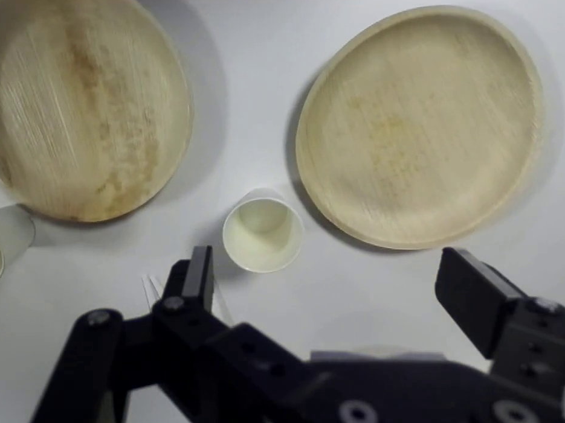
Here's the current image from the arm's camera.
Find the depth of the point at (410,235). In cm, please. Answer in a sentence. Its depth is about 50.3 centimetres.
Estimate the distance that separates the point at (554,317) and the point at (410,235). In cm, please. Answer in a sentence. The distance is about 38.6 centimetres.
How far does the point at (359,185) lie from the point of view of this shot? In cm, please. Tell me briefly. Maybe 48.5 centimetres.
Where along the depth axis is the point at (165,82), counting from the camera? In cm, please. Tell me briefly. Roughly 45.2 centimetres from the viewpoint.
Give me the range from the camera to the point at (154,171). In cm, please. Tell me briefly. 46.8 centimetres or so.
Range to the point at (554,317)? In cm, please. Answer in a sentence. The depth is 12.3 centimetres.
